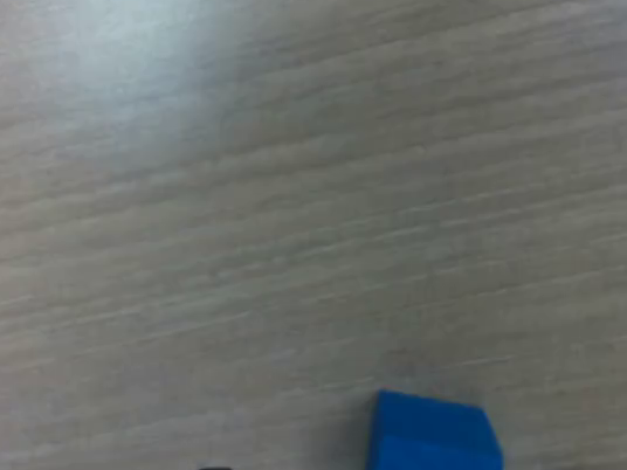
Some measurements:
<question>Looking at this photo, what's the depth of point x=11, y=52, in metres? Leave out the unit.</question>
<answer>0.169</answer>
<question>Looking at this photo, what's the depth of point x=204, y=423, in metres? Leave out the unit.</question>
<answer>0.177</answer>
<question>Looking at this photo, what's the depth of point x=22, y=463, in metres? Leave out the unit.</question>
<answer>0.182</answer>
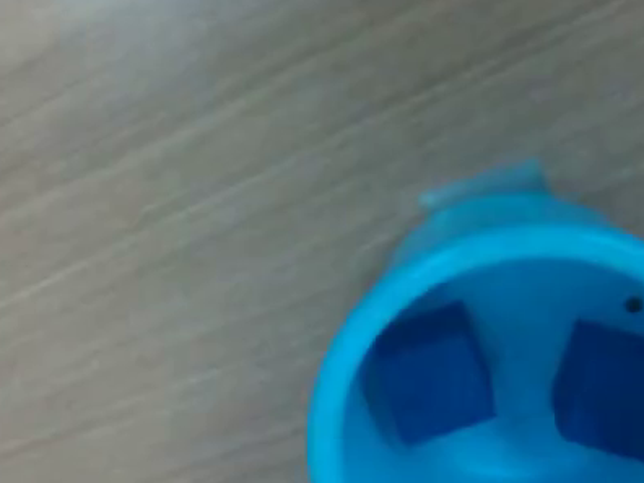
<question>Looking at this photo, what's the depth of point x=88, y=39, in metres? Leave out the unit.</question>
<answer>0.271</answer>
<question>Looking at this photo, what's the depth of point x=10, y=316, in metres? Leave out the unit.</question>
<answer>0.297</answer>
<question>Looking at this photo, what's the depth of point x=348, y=358, in metres? Leave out the unit.</question>
<answer>0.211</answer>
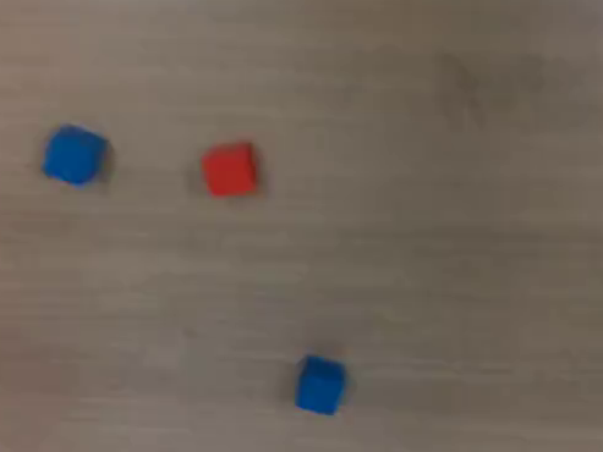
<question>Looking at this photo, what's the depth of point x=410, y=31, in metres? Leave out the unit.</question>
<answer>0.416</answer>
<question>Looking at this photo, what's the depth of point x=15, y=364, in metres? Leave out the unit.</question>
<answer>0.494</answer>
<question>Looking at this photo, what's the depth of point x=31, y=222, in metres? Leave out the unit.</question>
<answer>0.461</answer>
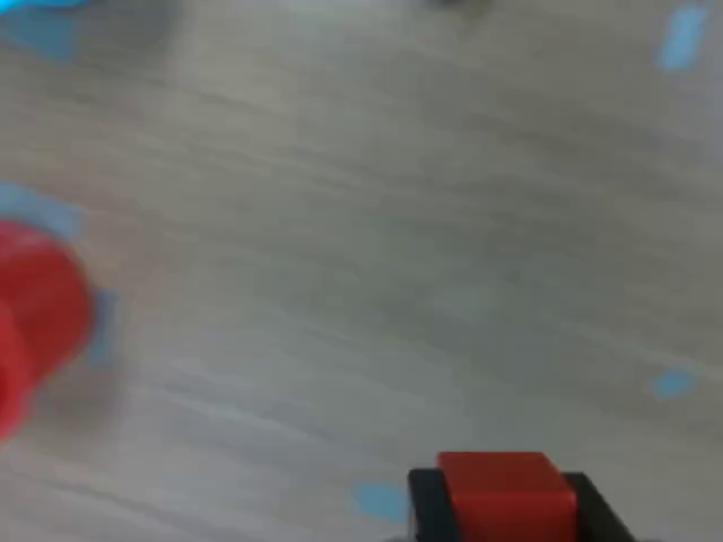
<question>Looking at this photo, what's the depth of point x=151, y=232, in metres? Leave out the unit.</question>
<answer>0.330</answer>
<question>Looking at this photo, what's the depth of point x=534, y=503, in metres? Leave out the unit.</question>
<answer>0.139</answer>
<question>Looking at this photo, what's the depth of point x=86, y=409, in metres? Leave out the unit.</question>
<answer>0.367</answer>
